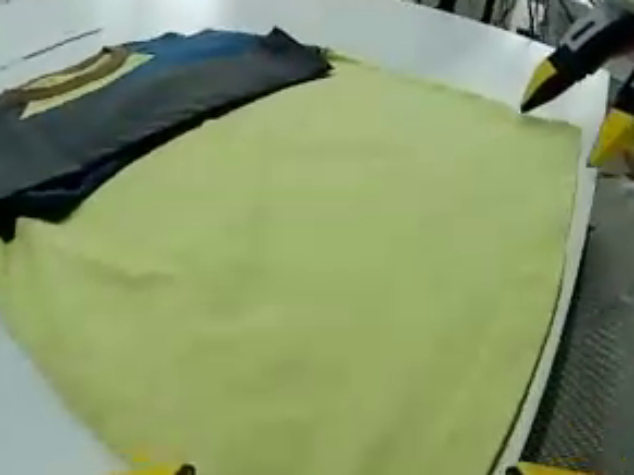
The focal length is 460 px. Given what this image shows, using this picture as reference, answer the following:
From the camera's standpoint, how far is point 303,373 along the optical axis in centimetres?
15.6

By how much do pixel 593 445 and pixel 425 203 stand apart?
14.8 cm

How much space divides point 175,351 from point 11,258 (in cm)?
9.9

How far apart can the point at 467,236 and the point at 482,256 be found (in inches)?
0.57

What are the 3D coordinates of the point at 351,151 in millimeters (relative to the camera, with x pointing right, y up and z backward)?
(21, 52, -273)

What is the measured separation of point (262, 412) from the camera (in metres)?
0.14

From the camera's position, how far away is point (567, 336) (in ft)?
0.62

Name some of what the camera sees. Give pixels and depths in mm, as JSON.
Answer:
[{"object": "folded dark tee", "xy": [118, 103], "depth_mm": 303}, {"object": "yellow template cloth", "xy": [303, 245], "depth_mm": 207}]

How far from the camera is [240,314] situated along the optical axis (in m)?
0.17

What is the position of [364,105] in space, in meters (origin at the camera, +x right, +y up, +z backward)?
(0.034, 0.097, -0.327)

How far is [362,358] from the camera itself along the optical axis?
0.536ft

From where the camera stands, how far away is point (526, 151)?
302 millimetres

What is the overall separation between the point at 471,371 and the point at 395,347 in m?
0.03

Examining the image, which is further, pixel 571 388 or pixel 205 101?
pixel 205 101

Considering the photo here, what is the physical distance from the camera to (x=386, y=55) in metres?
0.44

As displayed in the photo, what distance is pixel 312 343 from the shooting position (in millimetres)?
167

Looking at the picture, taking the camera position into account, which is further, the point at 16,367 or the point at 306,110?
the point at 306,110

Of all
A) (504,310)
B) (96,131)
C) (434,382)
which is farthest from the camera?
(96,131)
